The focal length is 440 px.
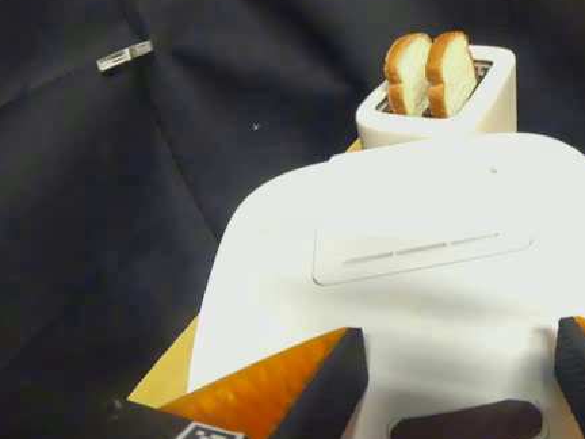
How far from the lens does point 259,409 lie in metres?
0.11

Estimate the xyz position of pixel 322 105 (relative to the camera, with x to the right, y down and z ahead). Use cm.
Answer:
(4.5, -21.1, 69.1)

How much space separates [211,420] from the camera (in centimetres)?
10.5

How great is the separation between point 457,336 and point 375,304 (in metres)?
0.04

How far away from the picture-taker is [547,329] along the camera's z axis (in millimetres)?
149

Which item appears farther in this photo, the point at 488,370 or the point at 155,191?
the point at 155,191

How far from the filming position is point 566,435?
0.376ft

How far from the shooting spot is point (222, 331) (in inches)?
8.16

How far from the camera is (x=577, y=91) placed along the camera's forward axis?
0.44 metres

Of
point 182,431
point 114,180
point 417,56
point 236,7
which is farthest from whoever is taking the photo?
point 114,180

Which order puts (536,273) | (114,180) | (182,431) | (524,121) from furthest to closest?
(114,180) → (524,121) → (536,273) → (182,431)

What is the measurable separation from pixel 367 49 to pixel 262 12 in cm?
19.0

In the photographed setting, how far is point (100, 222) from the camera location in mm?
773

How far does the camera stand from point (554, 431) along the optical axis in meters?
0.12

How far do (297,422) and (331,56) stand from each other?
2.028 feet

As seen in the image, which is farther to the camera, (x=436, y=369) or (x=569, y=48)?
(x=569, y=48)

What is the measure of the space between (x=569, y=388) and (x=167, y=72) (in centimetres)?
78.9

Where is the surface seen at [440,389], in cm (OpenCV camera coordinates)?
(5.0, 7.6, 15.0)

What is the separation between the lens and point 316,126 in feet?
2.38

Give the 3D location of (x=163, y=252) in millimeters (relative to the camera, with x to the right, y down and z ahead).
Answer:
(-274, 83, 880)

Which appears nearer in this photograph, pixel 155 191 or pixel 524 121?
pixel 524 121

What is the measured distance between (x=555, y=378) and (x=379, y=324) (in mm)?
78

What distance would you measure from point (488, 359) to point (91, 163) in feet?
2.45
